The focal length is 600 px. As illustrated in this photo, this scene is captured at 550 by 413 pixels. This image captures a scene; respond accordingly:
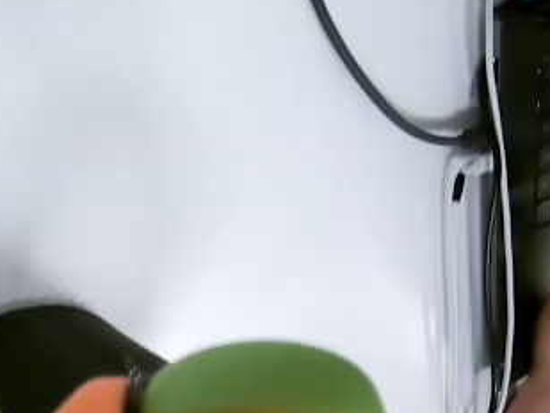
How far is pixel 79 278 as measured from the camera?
0.781ft

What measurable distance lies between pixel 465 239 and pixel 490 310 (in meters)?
0.051

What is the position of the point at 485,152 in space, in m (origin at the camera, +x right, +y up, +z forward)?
(0.124, 0.032, 0.383)

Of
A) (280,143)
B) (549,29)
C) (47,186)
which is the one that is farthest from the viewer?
(549,29)

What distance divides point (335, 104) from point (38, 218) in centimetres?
16.2

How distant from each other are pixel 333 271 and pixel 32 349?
178mm

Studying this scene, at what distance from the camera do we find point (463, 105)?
38.1 cm

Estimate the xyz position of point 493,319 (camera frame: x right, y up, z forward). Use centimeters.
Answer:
(14.1, -7.4, 41.1)

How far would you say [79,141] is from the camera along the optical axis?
9.18 inches

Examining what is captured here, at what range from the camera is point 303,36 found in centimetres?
30.0

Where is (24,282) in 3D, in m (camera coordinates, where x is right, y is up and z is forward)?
(-0.097, -0.029, 0.224)

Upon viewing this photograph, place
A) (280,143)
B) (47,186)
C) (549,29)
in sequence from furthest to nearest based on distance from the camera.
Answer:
(549,29) > (280,143) > (47,186)

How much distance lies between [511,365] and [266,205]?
23.4cm

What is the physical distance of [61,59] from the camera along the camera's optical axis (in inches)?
8.90

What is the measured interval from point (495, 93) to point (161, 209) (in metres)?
0.218

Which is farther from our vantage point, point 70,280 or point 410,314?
point 410,314

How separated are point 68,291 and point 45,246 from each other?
0.069 feet

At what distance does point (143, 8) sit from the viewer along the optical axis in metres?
0.246

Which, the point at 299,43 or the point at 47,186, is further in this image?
the point at 299,43

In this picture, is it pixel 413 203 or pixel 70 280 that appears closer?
pixel 70 280

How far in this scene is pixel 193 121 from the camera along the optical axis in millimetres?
266

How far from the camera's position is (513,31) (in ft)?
1.239

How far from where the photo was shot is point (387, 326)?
0.363 m
